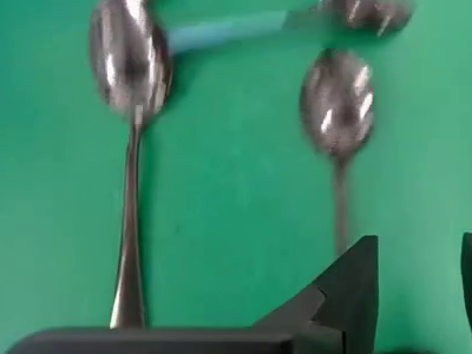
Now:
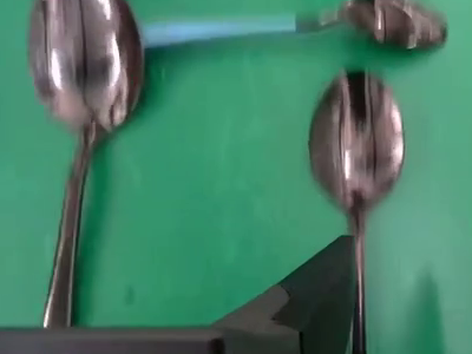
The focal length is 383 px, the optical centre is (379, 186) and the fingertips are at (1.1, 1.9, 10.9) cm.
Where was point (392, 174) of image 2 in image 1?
[364, 131]
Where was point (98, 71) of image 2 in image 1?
[140, 72]
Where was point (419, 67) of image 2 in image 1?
[387, 46]
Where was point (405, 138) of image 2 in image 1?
[375, 103]
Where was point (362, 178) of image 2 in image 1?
[340, 136]
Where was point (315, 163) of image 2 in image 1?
[305, 126]
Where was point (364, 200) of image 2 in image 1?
[342, 151]
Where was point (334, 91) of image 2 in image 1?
[316, 70]
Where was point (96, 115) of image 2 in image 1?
[141, 104]
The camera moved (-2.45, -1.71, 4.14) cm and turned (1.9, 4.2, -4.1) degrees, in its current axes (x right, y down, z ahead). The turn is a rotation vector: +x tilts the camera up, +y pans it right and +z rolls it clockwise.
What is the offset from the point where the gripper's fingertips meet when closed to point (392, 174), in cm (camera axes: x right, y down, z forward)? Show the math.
In image 1: (364, 131)
Lens distortion: small
With the camera's turn undone = (364, 131) rotated by (-1.9, -4.2, 4.1) degrees = (339, 142)
Disparity in x = 339 - 392 = -53 px
Pixels from centre = 339 - 379 = -40 px
Depth = (focal length · move right - pixels from centre · move ahead) / disparity = (383 · (-2.45) - (-40) · 4.14) / (-53) = (-938.35 - (-165.6)) / (-53) = -772.75 / (-53) = 14.6 cm
Right of the camera = (x - centre x) · depth / focal length = (392 - 379) · 14.6 / 383 = 0.5 cm
Down from the camera = (y - centre y) · depth / focal length = (174 - 186) · 14.6 / 383 = -0.5 cm
From the fingertips = (right, down, depth) - fingertips = (0.5, -0.5, 14.6) - (1.1, 1.9, 10.9) = (-0.6, -2.4, 3.7) cm
Between the fingers? no
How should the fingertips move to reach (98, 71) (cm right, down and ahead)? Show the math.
In image 1: (140, 72)
Lens distortion: small, but the parallax is too slight for a reliable depth
Depth by eye ≈ 14.3 cm
Right of the camera ≈ -10.6 cm
Down from the camera ≈ -4.4 cm
From the fingertips = (right, down, depth) - fingertips = (-10.6, -4.4, 14.3) - (1.1, 1.9, 10.9) = (-11.7, -6.3, 3.4) cm
Between the fingers? no
